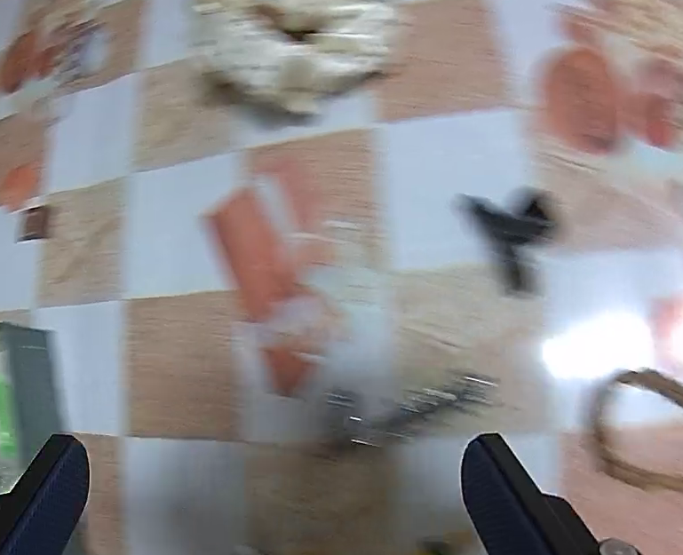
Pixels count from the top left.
Which of these is closer to the viewer: the spot at 609,118 or the spot at 189,323? spot at 609,118
Which is further into the scene, the spot at 596,390 or the spot at 332,351? spot at 332,351
i need the depth for the spot at 293,194
(in inches) Just the number. 10
Give me the depth of the spot at 93,366. (in inches) Just the number. 10
How much distance separates the camera from the spot at 663,544 in inches? Just the number. 7
